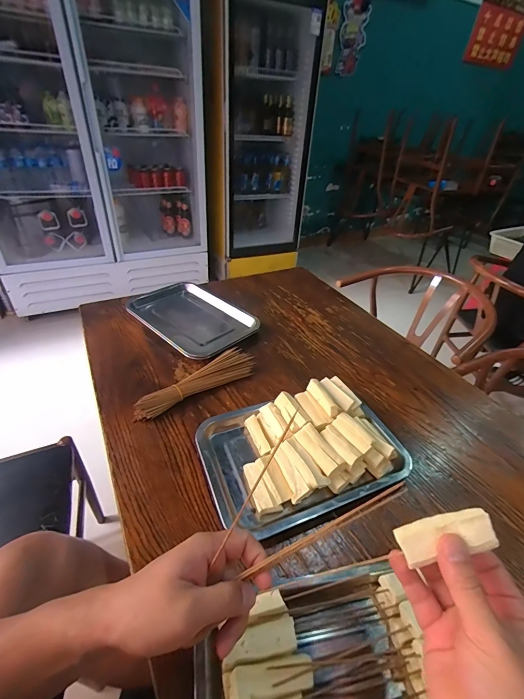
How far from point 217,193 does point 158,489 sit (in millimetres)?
2051

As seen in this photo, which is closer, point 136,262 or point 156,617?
point 156,617

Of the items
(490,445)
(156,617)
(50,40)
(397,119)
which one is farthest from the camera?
(397,119)

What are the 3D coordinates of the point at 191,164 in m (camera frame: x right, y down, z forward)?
(-0.429, -1.131, 2.000)

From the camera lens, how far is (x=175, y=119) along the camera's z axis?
1821 mm

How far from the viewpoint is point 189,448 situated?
0.53 meters

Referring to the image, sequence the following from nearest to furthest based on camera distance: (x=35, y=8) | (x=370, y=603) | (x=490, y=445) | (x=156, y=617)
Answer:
(x=156, y=617)
(x=370, y=603)
(x=490, y=445)
(x=35, y=8)

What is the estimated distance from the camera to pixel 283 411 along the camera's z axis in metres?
0.55

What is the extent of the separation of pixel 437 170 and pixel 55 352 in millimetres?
2749

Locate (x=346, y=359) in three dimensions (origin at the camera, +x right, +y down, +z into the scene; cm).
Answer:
(19.1, 2.2, 74.0)

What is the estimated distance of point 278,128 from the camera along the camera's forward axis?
7.073ft

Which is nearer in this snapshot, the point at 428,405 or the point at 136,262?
the point at 428,405

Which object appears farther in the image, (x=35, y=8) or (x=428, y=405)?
(x=35, y=8)

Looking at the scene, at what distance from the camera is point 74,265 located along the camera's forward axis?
5.864 ft

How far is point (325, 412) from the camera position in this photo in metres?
0.55

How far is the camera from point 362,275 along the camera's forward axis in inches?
48.86

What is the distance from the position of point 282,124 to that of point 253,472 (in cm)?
229.5

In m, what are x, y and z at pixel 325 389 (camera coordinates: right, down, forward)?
(0.111, 0.069, 0.568)

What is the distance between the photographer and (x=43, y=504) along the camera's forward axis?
2.524ft

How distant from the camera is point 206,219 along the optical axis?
6.896 ft

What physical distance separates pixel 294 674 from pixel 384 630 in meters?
0.11

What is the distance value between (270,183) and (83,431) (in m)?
1.98

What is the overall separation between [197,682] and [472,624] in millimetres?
255
